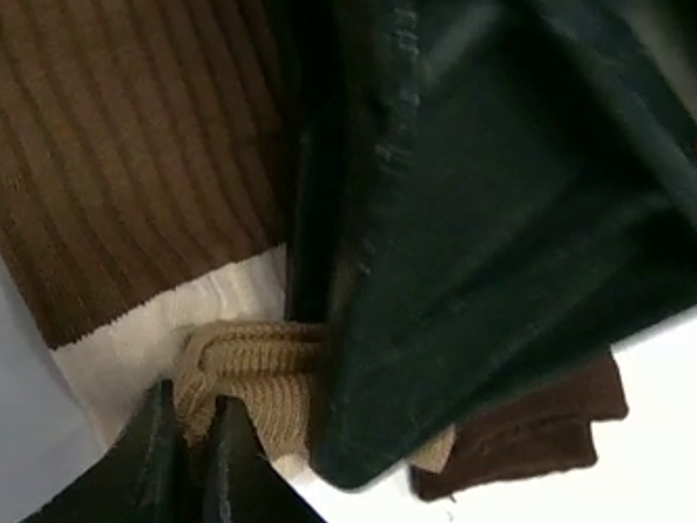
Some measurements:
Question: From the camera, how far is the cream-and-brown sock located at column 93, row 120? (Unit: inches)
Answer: I'd say 5.8 in.

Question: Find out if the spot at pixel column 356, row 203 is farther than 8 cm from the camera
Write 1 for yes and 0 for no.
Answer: 1

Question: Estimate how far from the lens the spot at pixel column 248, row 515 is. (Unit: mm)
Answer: It's 87 mm away.

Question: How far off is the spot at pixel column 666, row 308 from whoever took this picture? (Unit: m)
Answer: I'd estimate 0.136 m.

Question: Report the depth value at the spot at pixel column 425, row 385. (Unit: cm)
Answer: 14.3 cm or so.

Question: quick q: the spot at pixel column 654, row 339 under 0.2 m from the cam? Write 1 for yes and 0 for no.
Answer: 0

